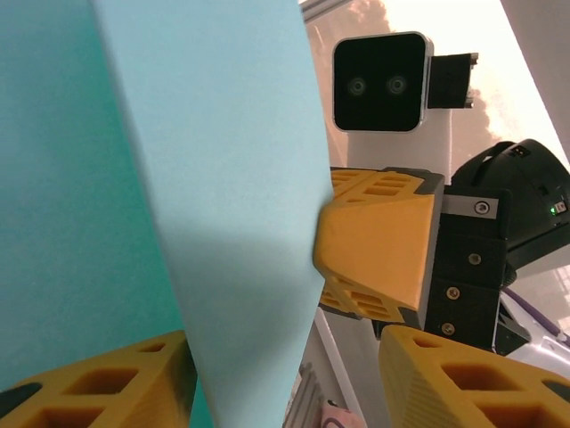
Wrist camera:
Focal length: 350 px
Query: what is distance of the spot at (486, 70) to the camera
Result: 73.7 cm.
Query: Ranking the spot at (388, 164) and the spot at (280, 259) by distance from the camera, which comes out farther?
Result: The spot at (388, 164).
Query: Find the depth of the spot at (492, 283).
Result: Estimated at 14.2 cm.
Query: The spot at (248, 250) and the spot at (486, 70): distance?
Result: ~85.1 cm
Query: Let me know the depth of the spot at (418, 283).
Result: It's roughly 9.8 cm from the lens.
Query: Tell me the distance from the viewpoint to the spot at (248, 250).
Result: It's about 8.3 cm away.
